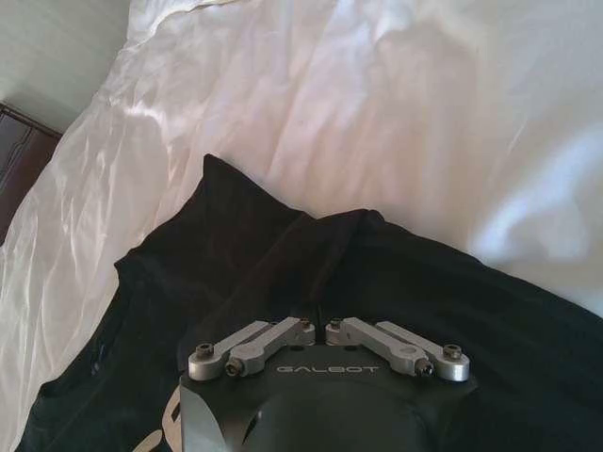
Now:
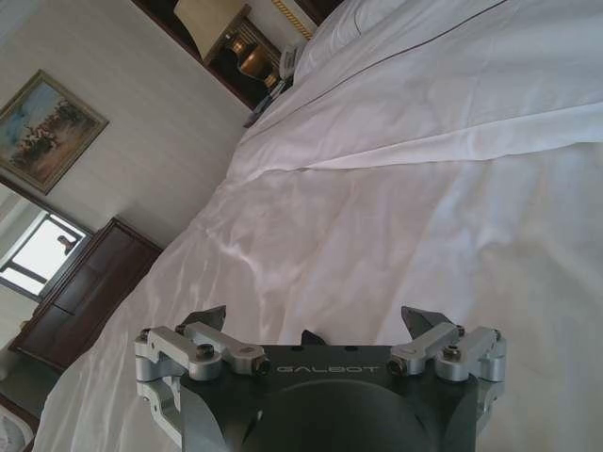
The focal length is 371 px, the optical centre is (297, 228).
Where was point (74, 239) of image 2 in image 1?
out of view
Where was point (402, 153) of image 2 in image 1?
out of view
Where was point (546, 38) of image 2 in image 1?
out of view
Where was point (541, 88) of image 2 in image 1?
out of view
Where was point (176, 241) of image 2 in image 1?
[79, 118]
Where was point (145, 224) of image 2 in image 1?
[44, 111]
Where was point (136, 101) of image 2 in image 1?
out of view
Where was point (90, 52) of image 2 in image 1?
out of view
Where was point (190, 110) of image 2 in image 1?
out of view
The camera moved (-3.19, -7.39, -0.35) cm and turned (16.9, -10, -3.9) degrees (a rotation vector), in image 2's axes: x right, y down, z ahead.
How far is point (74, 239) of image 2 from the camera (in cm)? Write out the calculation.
In image 1: out of view, so can't triangulate
Estimated depth ~ 306.0 cm
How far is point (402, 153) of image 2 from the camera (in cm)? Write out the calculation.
In image 1: out of view, so can't triangulate
Estimated depth ~ 46.7 cm
